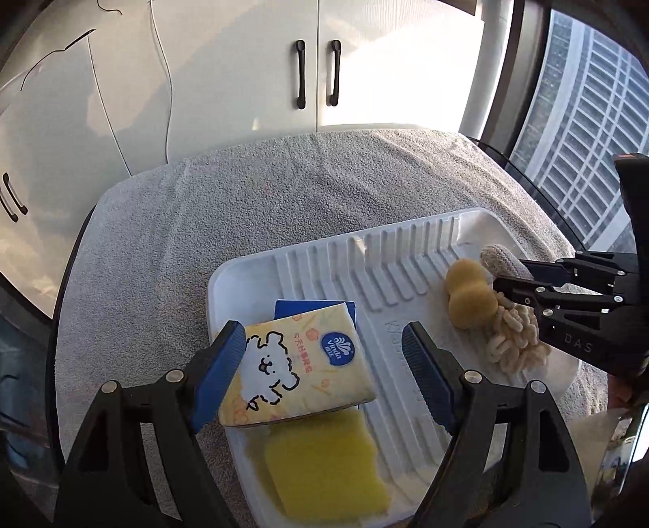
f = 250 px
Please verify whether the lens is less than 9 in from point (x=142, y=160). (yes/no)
No

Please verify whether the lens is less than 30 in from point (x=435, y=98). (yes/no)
Yes

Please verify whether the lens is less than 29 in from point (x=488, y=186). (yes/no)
Yes

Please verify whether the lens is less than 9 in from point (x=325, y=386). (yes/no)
Yes

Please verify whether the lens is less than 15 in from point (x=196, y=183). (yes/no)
Yes

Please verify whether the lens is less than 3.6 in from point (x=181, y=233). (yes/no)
No

